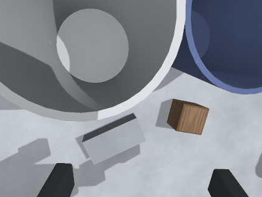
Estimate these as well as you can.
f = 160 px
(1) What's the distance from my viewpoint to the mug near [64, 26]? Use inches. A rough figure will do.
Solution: about 5 inches
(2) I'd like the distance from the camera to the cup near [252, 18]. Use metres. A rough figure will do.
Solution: about 0.12 metres
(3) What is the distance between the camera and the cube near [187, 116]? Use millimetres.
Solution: about 144 millimetres
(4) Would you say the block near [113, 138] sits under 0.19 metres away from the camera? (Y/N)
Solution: Y
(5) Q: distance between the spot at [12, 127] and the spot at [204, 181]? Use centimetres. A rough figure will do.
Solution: about 21 centimetres
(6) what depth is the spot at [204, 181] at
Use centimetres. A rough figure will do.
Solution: about 19 centimetres
